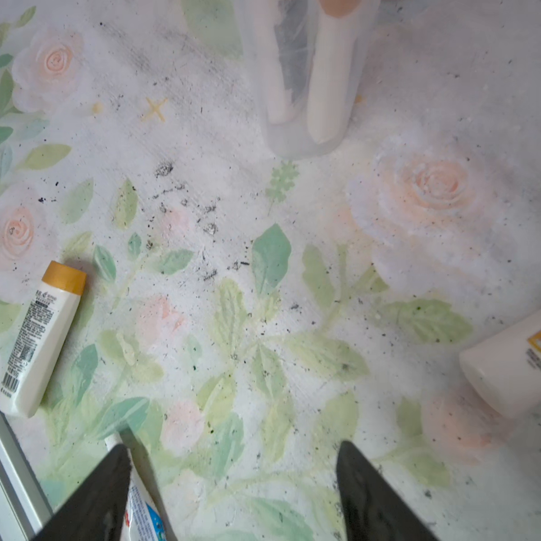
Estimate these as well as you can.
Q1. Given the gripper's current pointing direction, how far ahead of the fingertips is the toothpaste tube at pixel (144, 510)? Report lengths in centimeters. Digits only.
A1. 6.3

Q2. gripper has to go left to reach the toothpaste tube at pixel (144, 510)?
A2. Yep.

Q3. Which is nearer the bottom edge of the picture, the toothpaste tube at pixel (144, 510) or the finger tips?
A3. The toothpaste tube at pixel (144, 510).

